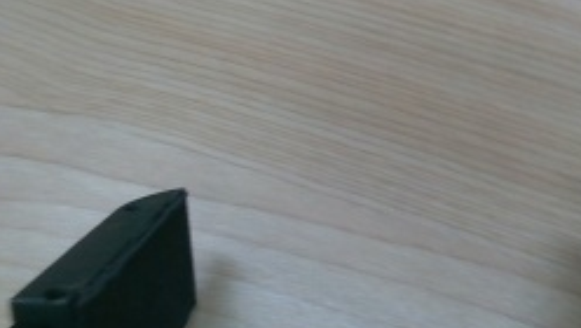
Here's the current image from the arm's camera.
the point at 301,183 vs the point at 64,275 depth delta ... 55 mm
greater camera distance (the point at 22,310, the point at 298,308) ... the point at 298,308
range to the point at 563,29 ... 138 mm
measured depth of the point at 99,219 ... 124 mm
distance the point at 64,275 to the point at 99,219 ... 58 mm
